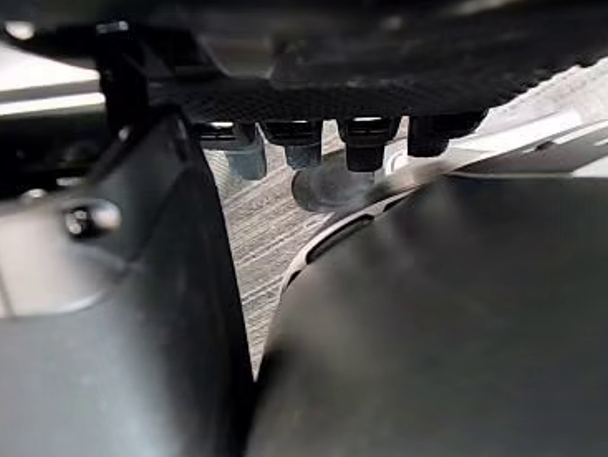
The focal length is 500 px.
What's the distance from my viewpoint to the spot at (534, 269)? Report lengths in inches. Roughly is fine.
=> about 3in
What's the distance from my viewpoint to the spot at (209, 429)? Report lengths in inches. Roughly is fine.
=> about 2in
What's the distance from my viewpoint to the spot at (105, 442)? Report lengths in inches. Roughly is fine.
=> about 2in
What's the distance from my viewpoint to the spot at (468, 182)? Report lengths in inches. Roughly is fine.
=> about 4in
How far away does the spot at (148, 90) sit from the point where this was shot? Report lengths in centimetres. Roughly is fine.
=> about 7cm
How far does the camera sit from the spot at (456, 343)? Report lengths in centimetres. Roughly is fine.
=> about 6cm
